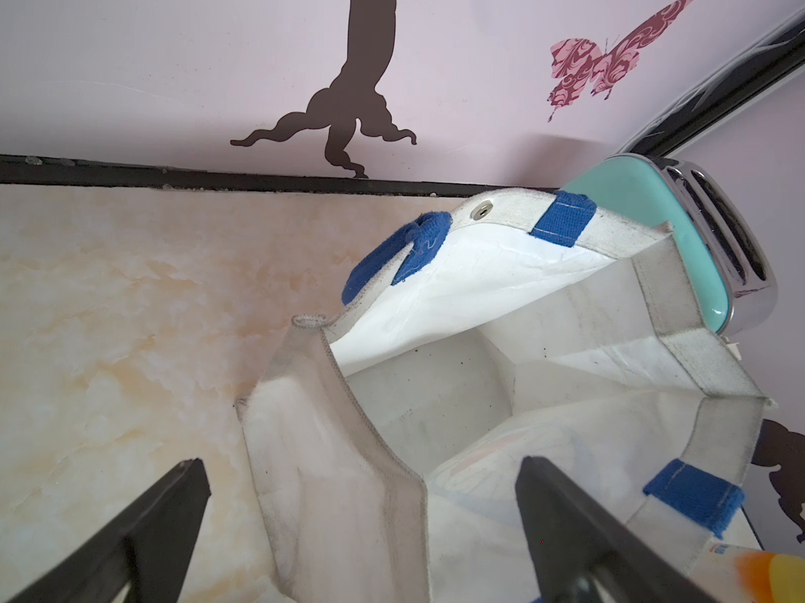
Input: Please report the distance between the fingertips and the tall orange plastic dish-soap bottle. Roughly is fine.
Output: 0.35m.
